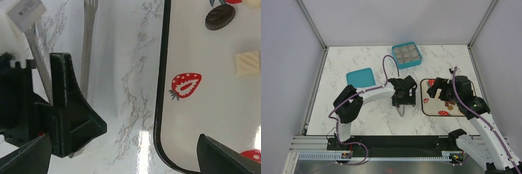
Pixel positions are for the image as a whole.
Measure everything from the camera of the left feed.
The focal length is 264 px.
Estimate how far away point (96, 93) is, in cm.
39.0
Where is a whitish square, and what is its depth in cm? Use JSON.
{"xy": [248, 63], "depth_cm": 29.2}
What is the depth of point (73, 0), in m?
0.407
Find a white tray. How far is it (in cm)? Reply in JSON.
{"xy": [214, 111], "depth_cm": 31.9}
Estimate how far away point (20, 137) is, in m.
0.261
